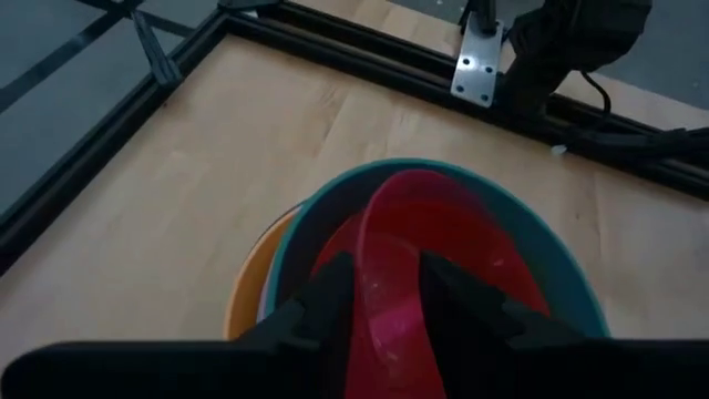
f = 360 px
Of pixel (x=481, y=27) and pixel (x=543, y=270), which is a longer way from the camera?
pixel (x=481, y=27)
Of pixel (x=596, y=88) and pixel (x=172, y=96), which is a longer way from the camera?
pixel (x=596, y=88)
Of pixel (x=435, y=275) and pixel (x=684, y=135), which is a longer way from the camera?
pixel (x=684, y=135)
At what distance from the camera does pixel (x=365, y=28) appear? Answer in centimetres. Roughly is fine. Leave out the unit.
47
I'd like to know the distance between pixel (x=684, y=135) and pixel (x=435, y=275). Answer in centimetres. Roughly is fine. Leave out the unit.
47
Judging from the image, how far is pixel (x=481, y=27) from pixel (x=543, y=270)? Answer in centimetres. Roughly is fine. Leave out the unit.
42
